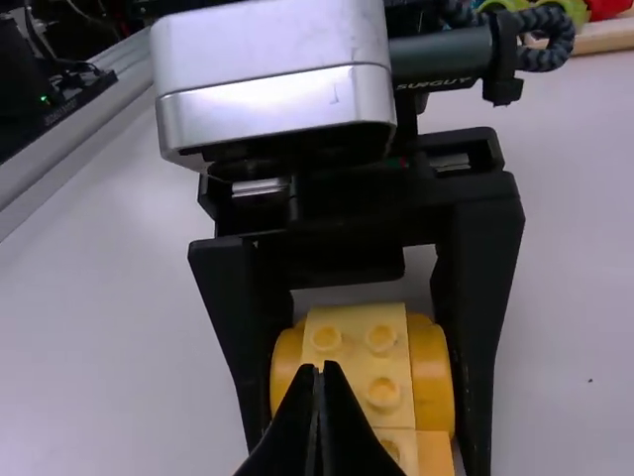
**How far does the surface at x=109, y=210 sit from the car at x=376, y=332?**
0.238 metres

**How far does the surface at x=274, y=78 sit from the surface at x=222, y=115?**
0.012 metres

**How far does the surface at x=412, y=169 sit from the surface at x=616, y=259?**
0.117 metres

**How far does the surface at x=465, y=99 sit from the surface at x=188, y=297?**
0.252 metres

